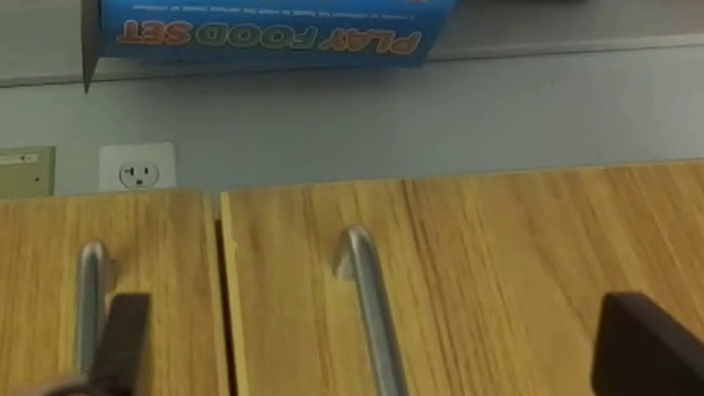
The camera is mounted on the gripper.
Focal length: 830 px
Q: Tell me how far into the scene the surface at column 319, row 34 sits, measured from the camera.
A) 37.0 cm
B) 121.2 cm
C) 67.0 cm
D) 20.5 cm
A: C)
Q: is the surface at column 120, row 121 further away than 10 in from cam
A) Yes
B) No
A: A)
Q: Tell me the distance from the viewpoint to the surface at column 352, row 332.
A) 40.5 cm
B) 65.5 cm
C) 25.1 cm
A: C)
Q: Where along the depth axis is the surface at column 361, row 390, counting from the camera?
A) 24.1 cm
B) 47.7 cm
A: A)
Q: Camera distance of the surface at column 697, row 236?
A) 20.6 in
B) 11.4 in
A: B)
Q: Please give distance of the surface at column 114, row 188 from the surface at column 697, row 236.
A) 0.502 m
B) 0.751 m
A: A)
